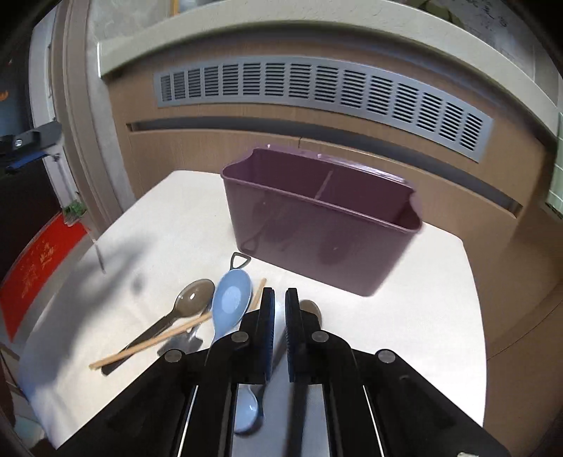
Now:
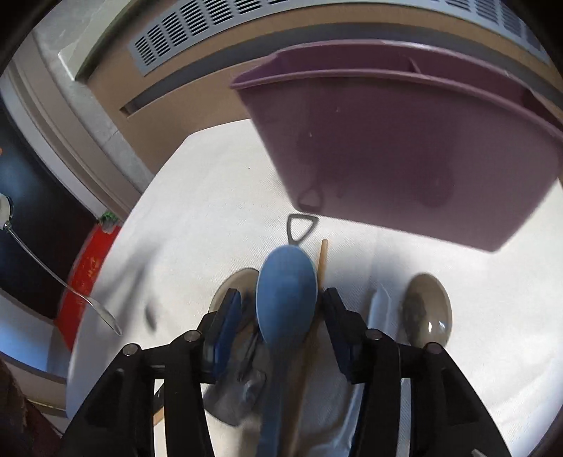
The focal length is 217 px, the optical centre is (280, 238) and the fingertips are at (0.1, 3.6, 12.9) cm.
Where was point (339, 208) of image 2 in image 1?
[264, 254]
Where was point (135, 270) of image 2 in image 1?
[124, 259]
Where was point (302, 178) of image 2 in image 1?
[248, 233]
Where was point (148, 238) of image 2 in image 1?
[135, 244]
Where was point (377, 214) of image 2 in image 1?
[290, 262]
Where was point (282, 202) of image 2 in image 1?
[232, 244]
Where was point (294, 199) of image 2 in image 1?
[239, 244]
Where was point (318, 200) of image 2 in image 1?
[253, 247]
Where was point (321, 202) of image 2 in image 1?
[255, 248]
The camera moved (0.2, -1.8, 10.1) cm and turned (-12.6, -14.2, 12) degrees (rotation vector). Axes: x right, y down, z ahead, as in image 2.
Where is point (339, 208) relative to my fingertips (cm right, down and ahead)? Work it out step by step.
In image 1: (264, 254)
Lens distortion: small
With the camera's turn undone = (264, 254) rotated by (12.6, 14.2, -12) degrees = (317, 203)
Parallax in x = 317 − 339 = -22 px
Pixels from centre = 317 − 280 = 37 px
Depth = (focal length × move right − pixels from centre × move ahead) ÷ parallax = (217 × 0.2 − 37 × 10.1) ÷ (-22) = (43.4 − 373.7) ÷ (-22) = -330.3 ÷ (-22) = 15.0 cm
Right of the camera = (x − centre x) × depth ÷ focal length = (339 − 280) × 15.0 ÷ 217 = 4.1 cm
Down from the camera = (y − centre y) × depth ÷ focal length = (208 − 238) × 15.0 ÷ 217 = -2.1 cm
From the fingertips = (right, down, depth) − fingertips = (4.1, -2.1, 15.0) − (0.1, 3.6, 12.9) = (4.0, -5.7, 2.1) cm
Between the fingers? no
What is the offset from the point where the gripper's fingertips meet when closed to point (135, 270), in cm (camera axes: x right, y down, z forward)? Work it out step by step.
In image 1: (124, 259)
Lens distortion: too large to triangulate
Estimated depth ≈ 19.1 cm
Right of the camera ≈ -15.3 cm
Down from the camera ≈ 3.4 cm
From the fingertips = (right, down, depth) − fingertips = (-15.3, 3.4, 19.1) − (0.1, 3.6, 12.9) = (-15.4, -0.2, 6.2) cm
Between the fingers? no
